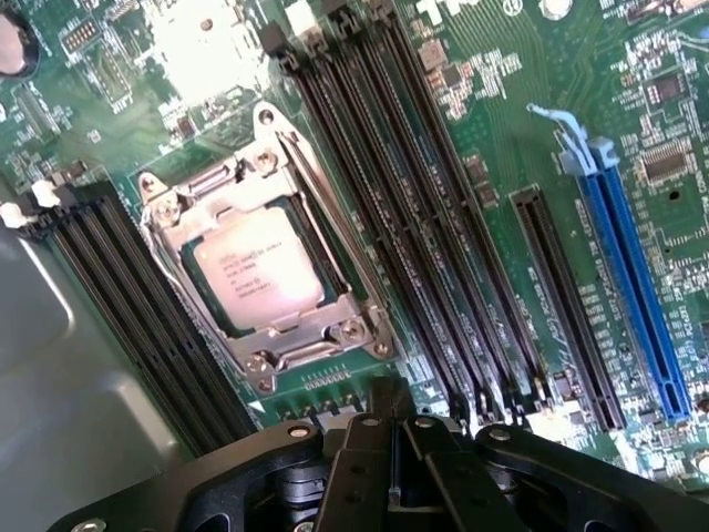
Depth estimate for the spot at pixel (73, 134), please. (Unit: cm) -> around 17.0 centimetres
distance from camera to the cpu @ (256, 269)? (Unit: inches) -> around 6.4 inches
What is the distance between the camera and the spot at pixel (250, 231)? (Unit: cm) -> around 15.9 centimetres
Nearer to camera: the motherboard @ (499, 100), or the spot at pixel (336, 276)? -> the motherboard @ (499, 100)
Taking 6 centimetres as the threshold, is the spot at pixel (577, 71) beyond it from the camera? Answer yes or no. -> yes
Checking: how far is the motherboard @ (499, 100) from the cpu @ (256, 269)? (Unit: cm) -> around 10.1 centimetres
